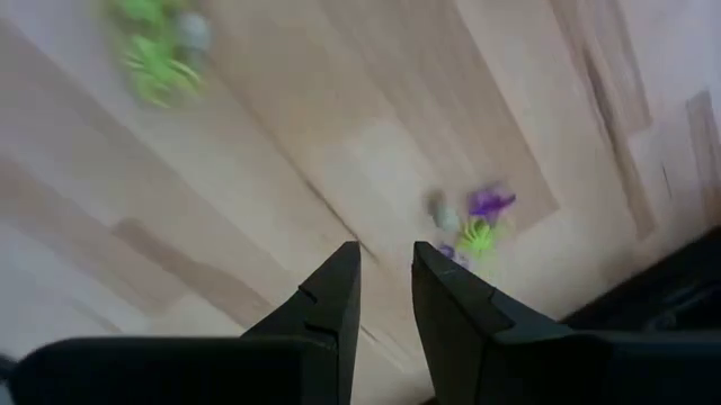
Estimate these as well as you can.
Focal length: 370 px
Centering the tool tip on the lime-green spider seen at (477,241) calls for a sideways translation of 5.3 cm right.
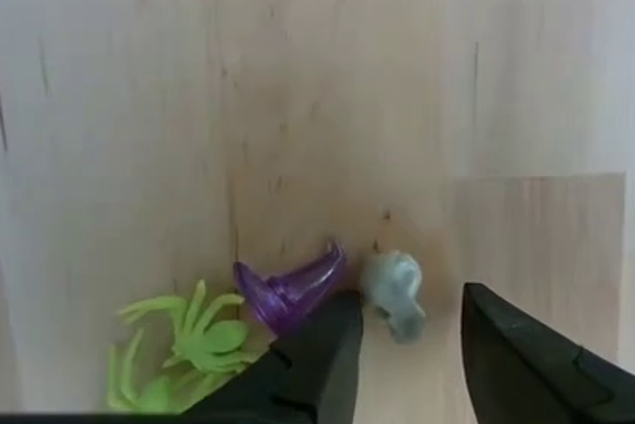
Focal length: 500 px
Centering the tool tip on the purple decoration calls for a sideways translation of 2.8 cm left.
